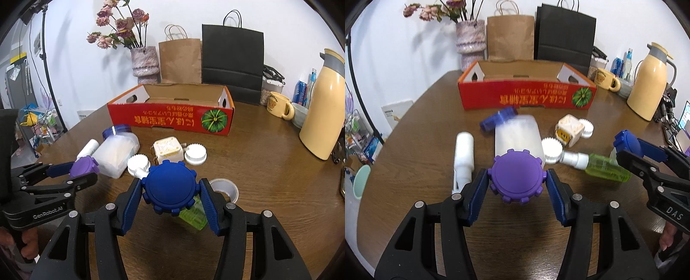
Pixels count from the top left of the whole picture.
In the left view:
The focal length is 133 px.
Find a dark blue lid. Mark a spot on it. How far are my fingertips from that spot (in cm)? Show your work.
Where the fingertips would meet: pixel (172, 182), depth: about 12.9 cm
Dark blue lid: pixel (171, 191), depth: about 10.6 cm
Forward = object depth - fingertip depth = 10.6 - 12.9 = -2.3 cm
Right of the fingertips: about 0.0 cm
Down from the fingertips: about 0.1 cm
Straight-line distance = sqrt(forward^2 + right^2 + down^2) = sqrt((-2.3)^2 + 0.0^2 + 0.1^2) = 2.3 cm
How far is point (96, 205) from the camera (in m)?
0.171
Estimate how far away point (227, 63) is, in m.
0.408
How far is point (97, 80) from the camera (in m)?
0.769
